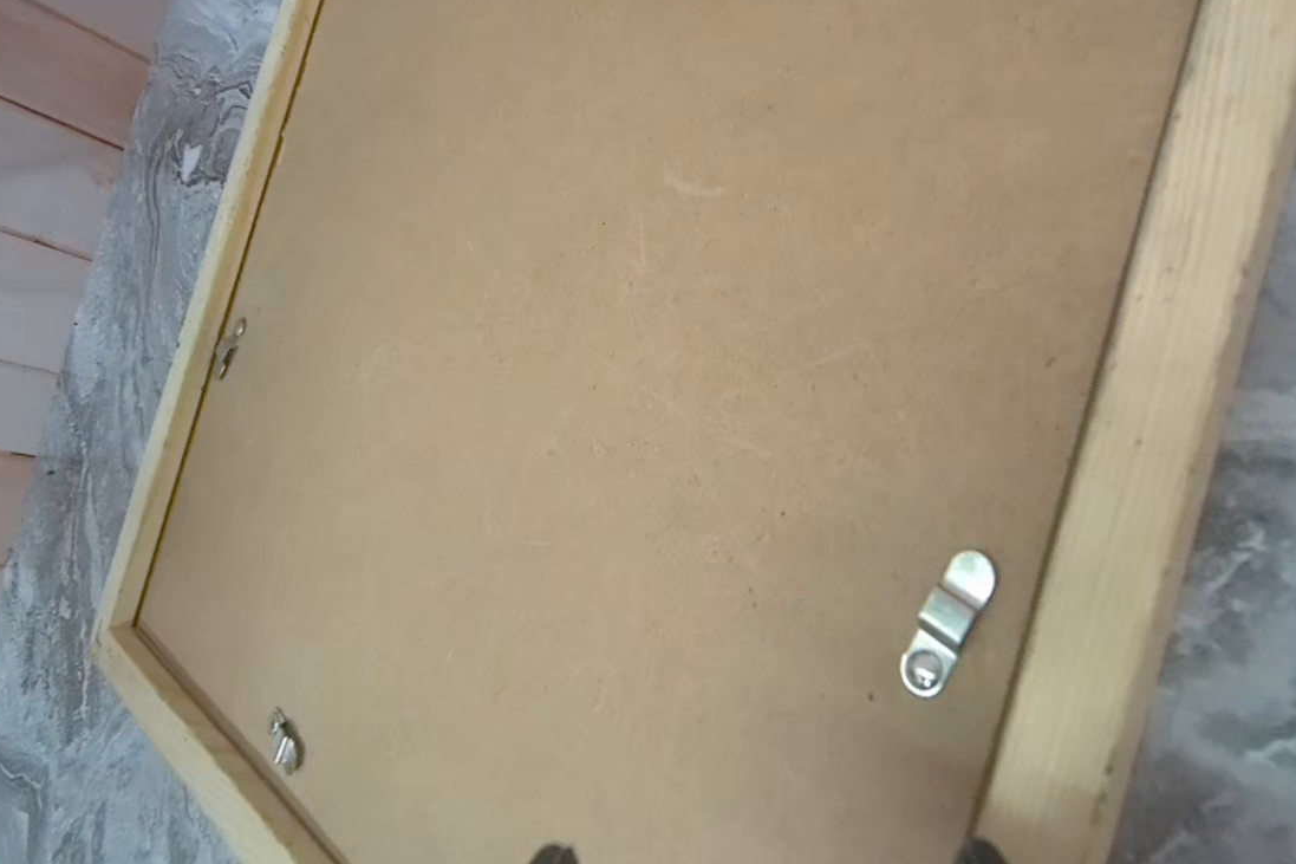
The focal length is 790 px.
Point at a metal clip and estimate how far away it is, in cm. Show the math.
Position in the image: (969, 584)
Edges: (910, 691), (982, 553)
Apparent span = √((982 - 910)² + (691 - 553)²) = 156 px
Real span ≈ 2.4 cm
Distance from the camera = focal length × real span / apparent span = 790 × 2.4 / 156 = 12.2 cm
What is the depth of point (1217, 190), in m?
0.11
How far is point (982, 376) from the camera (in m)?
0.13
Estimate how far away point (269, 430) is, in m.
0.26
